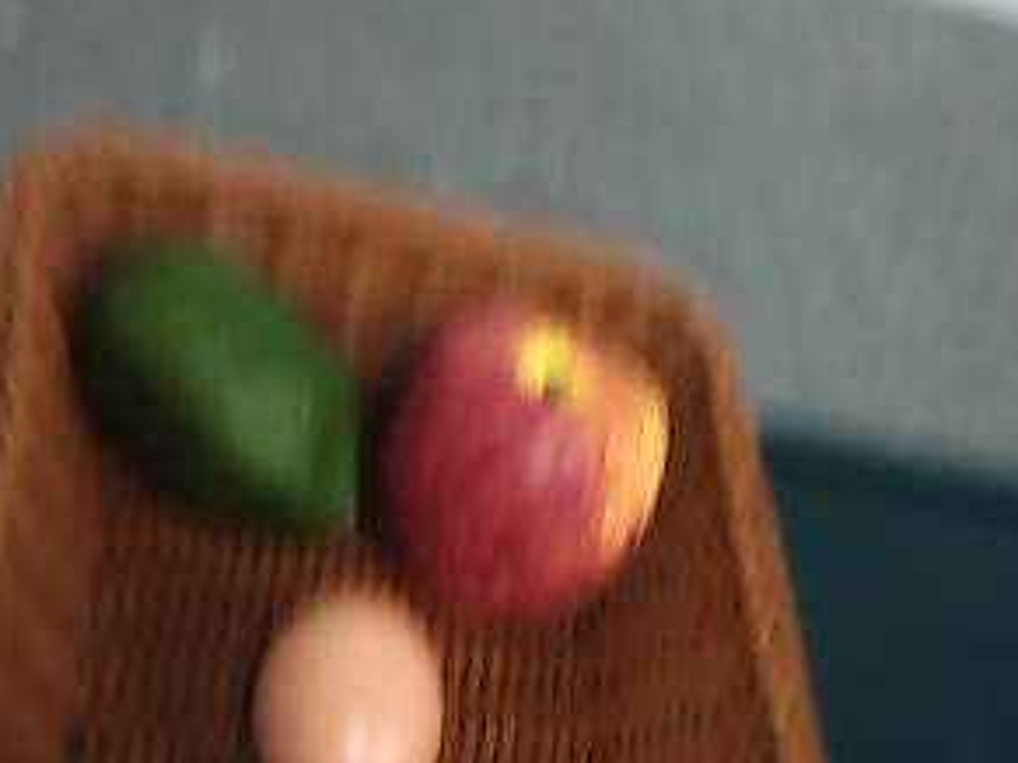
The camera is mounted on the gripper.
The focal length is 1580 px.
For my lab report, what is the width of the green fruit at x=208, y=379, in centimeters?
roughly 5.2 centimeters
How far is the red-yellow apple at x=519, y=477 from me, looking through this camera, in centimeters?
37.3 centimeters or so.
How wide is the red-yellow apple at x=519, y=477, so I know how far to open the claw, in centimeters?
About 6.7 centimeters.
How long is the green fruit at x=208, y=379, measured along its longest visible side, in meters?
I'd guess 0.083 meters.
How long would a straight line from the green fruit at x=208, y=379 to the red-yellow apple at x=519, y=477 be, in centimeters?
The distance is about 7.6 centimeters.
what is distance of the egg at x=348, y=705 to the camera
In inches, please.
Around 13.7 inches.
